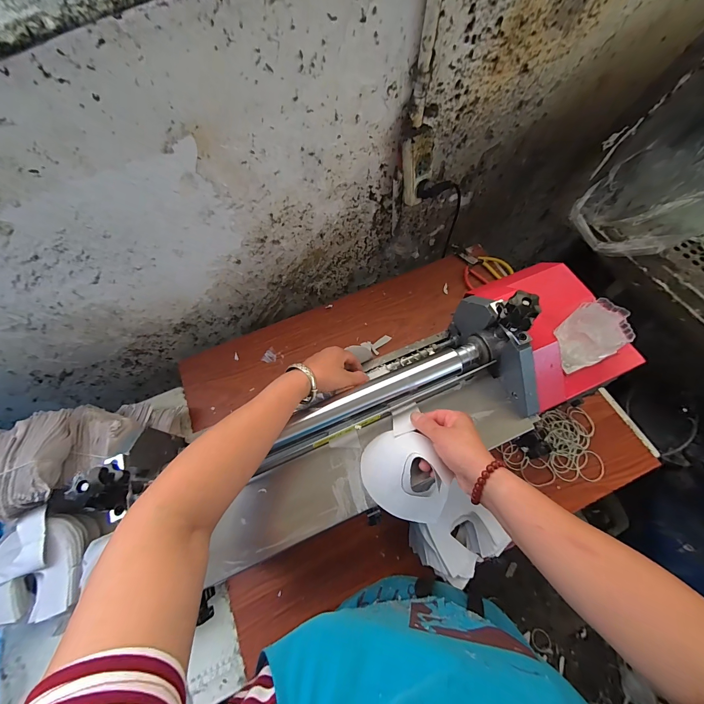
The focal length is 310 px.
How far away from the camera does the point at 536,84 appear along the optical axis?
64.5 cm

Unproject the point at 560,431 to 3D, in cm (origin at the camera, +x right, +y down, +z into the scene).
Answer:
(40.8, 15.6, 61.7)

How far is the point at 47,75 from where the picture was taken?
1.143 feet

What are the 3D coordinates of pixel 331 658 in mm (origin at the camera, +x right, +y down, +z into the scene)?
(-15, 217, 223)

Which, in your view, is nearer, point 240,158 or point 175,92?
point 175,92

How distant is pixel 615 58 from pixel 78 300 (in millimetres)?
1220

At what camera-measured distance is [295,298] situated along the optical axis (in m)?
0.88

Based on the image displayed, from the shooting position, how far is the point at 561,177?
947mm

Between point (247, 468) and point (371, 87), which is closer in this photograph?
point (247, 468)

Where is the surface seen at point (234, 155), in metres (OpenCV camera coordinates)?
(-0.188, -0.313, 0.502)

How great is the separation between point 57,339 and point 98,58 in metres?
0.53

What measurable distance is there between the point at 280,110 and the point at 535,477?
0.76 meters

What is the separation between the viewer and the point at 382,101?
536mm

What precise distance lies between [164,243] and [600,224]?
3.070 ft

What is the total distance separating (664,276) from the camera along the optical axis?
67.0 cm

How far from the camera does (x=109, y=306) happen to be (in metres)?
0.63

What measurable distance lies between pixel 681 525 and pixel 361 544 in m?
0.86

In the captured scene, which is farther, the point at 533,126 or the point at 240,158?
the point at 533,126

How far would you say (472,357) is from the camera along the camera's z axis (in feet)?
1.51

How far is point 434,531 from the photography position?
526 millimetres

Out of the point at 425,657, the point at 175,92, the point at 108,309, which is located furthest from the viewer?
the point at 108,309

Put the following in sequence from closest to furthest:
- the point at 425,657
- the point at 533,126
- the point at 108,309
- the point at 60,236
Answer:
the point at 425,657
the point at 60,236
the point at 108,309
the point at 533,126

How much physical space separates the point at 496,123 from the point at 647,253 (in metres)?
0.43
